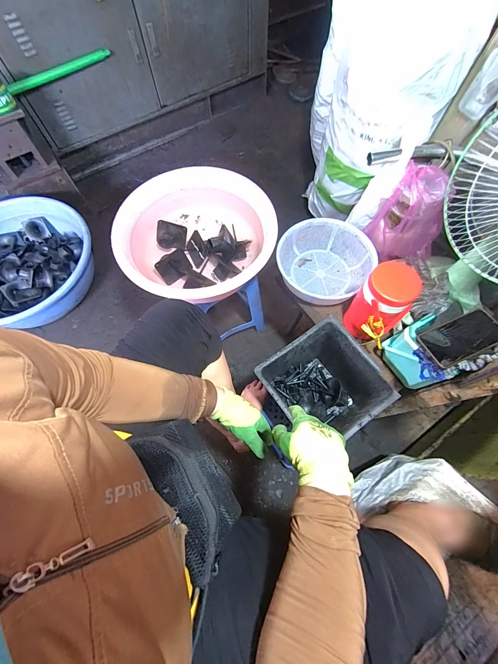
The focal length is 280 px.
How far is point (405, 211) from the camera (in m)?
0.704
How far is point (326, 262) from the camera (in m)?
0.779
